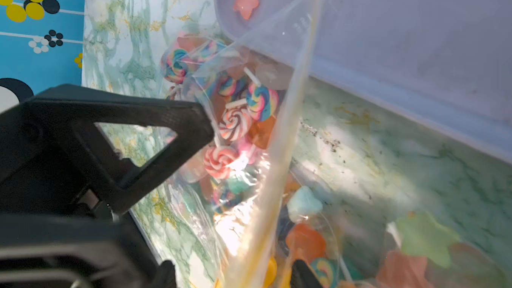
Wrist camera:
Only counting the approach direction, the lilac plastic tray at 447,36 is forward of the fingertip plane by 0.050 meters.
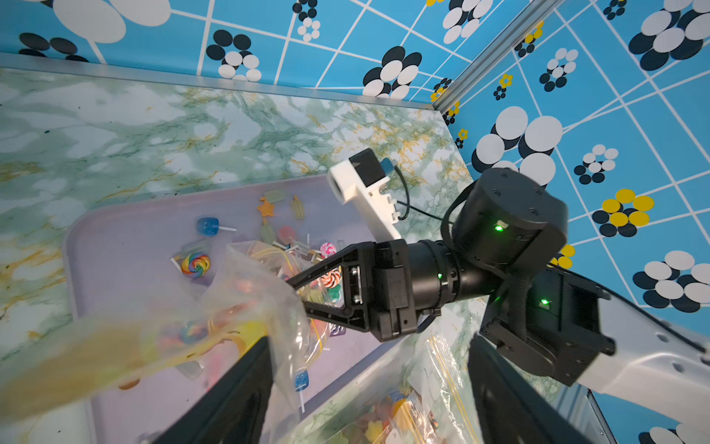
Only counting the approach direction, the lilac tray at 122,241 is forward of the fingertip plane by 0.152 meters.
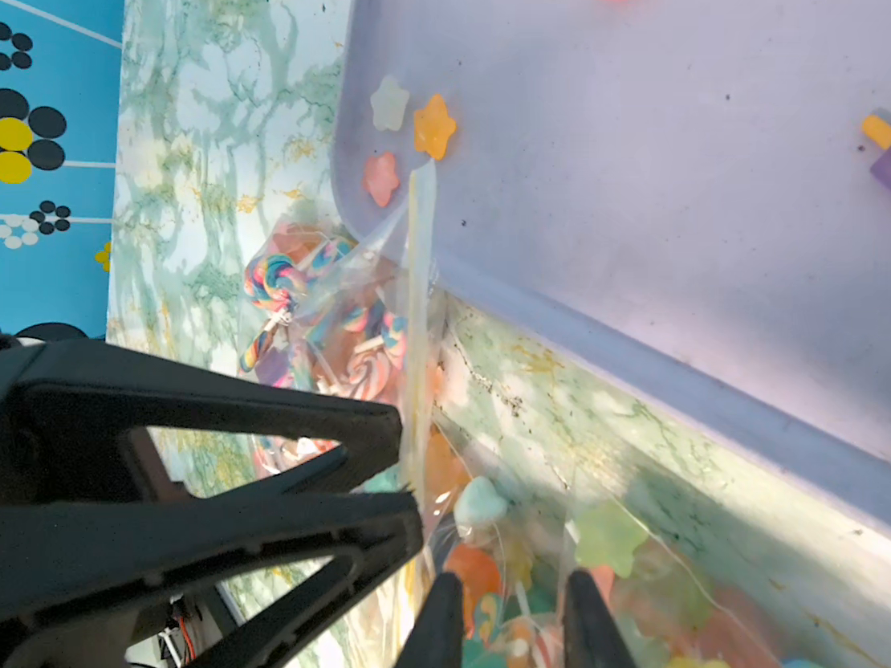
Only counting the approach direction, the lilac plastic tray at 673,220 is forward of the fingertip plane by 0.083 meters.
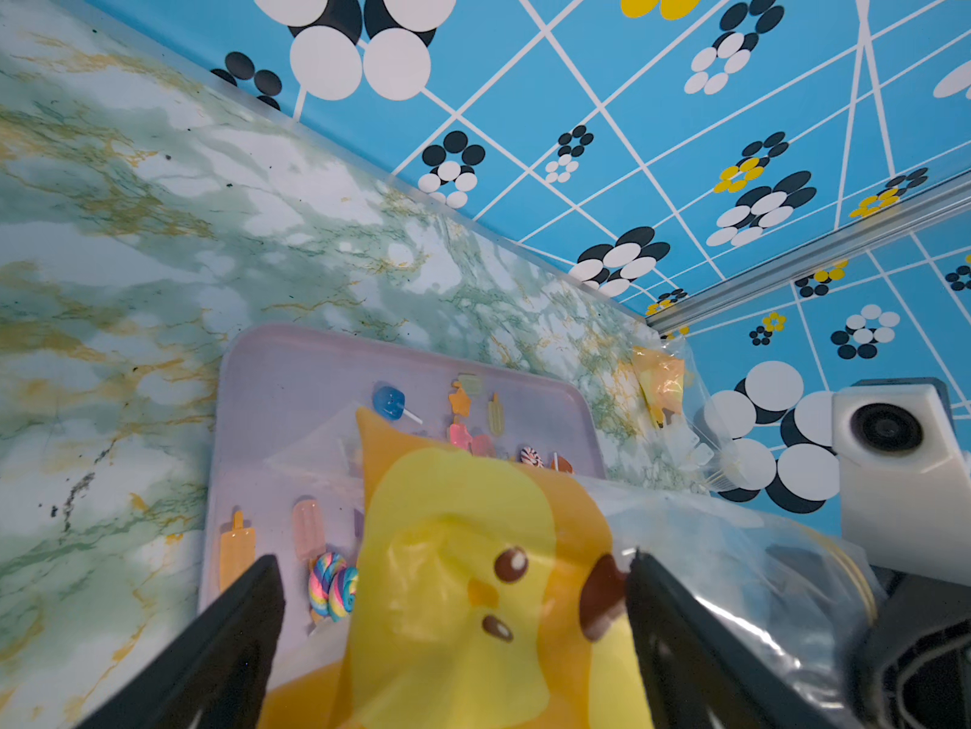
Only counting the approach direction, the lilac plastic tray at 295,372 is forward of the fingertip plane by 0.162 meters.
